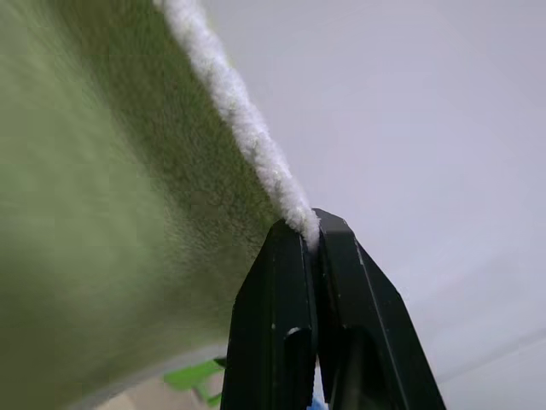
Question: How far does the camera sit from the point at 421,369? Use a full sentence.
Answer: The point at 421,369 lies at roughly 5.7 cm from the camera.

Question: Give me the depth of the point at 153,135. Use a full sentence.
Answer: The depth at the point at 153,135 is 9.2 cm.

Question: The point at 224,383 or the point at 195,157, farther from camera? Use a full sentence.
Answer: For the point at 224,383 versus the point at 195,157, the deeper object is the point at 195,157.

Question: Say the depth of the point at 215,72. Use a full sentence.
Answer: From the viewpoint of this photo, the point at 215,72 is 6.9 cm away.

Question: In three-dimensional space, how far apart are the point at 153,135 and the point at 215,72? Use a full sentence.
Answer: The Euclidean distance from the point at 153,135 to the point at 215,72 measures 3.2 cm.

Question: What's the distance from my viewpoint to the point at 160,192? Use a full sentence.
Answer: From the viewpoint of this photo, the point at 160,192 is 10.4 cm away.

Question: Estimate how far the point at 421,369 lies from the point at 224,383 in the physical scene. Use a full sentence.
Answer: The straight-line distance between the point at 224,383 and the point at 421,369 is 3.3 cm.

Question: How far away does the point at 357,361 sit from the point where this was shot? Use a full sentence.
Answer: The point at 357,361 has a depth from the camera of 6.1 cm.

